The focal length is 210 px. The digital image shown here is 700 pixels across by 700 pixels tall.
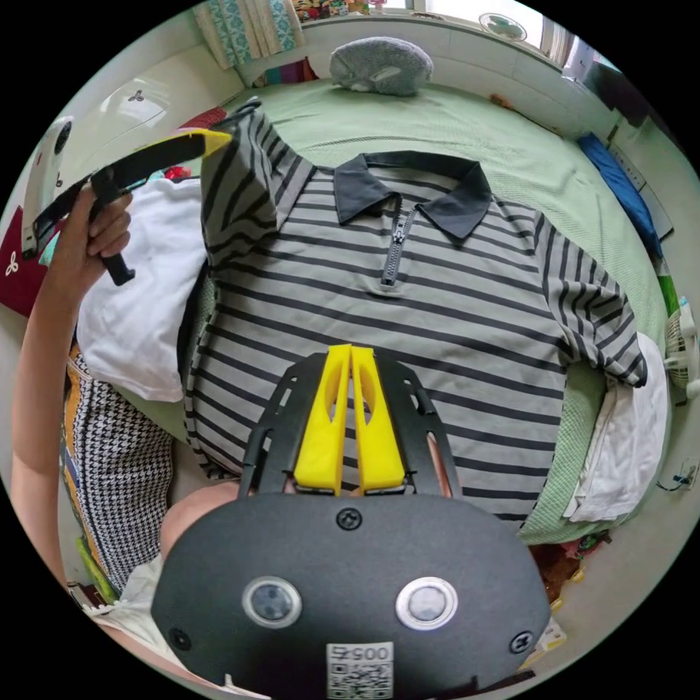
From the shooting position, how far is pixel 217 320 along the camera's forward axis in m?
0.284

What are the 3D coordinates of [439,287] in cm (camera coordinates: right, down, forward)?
(11.1, -7.9, 24.8)

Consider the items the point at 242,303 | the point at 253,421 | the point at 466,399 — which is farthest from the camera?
the point at 242,303

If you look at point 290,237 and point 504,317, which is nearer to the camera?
point 504,317

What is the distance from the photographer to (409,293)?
0.835 ft

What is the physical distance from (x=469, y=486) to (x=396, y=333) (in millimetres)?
201

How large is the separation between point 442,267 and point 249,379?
291mm

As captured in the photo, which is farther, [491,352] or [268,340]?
[268,340]

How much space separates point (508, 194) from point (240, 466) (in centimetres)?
63.0

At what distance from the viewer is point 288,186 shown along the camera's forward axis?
0.965ft

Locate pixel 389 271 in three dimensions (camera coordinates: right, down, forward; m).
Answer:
(0.049, -0.100, 0.258)

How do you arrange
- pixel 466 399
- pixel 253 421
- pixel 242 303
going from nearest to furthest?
pixel 466 399 < pixel 253 421 < pixel 242 303

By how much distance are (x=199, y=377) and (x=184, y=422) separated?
8.1 centimetres

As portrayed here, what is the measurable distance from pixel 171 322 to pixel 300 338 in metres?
0.177

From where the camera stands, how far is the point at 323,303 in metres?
0.268

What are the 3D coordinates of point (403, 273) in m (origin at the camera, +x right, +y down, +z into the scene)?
(0.067, -0.098, 0.258)

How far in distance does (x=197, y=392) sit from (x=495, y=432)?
0.406 m

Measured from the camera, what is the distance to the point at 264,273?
0.284m

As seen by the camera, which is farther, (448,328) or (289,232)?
(289,232)

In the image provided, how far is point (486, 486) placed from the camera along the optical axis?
0.618ft

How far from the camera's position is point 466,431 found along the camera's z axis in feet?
0.684

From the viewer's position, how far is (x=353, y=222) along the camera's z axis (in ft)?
0.934

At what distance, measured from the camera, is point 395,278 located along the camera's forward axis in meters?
0.258
